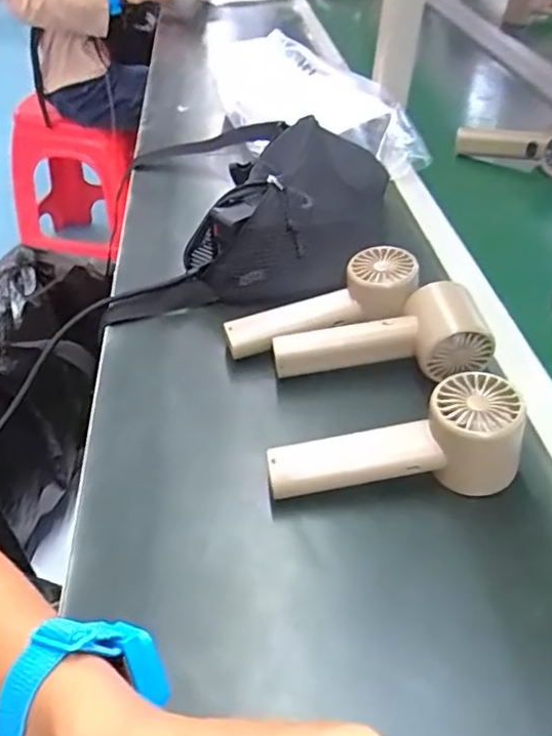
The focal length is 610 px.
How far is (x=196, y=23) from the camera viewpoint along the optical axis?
1.36 metres

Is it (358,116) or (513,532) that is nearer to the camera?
(513,532)

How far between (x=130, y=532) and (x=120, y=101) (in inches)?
50.68

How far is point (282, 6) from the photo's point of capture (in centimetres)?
134.2

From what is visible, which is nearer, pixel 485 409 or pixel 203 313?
pixel 485 409

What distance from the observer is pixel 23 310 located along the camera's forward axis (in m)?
0.81

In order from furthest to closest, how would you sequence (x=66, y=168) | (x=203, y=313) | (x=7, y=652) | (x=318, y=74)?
(x=66, y=168), (x=318, y=74), (x=203, y=313), (x=7, y=652)

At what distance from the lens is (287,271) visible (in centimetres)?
53.3

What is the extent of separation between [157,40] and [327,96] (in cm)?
62.7

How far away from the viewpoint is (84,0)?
1282 mm

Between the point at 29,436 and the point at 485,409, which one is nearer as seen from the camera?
the point at 485,409

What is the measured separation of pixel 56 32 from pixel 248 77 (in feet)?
2.21

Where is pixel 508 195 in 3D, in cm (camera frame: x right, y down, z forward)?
(30.4, -22.6, 79.4)

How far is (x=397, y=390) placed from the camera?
1.482ft

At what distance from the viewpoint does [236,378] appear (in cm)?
47.9

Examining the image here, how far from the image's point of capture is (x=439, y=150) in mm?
797

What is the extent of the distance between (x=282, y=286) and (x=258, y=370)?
9.3 cm

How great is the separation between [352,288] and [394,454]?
0.508ft

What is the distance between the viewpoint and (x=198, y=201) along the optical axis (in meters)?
0.74

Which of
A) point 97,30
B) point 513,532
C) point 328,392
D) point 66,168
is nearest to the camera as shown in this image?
point 513,532

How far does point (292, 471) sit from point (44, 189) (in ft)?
5.41

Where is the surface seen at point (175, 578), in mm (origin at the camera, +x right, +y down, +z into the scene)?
(-57, 120, 351)

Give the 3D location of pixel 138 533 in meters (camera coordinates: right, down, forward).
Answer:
(-0.082, 0.098, 0.368)
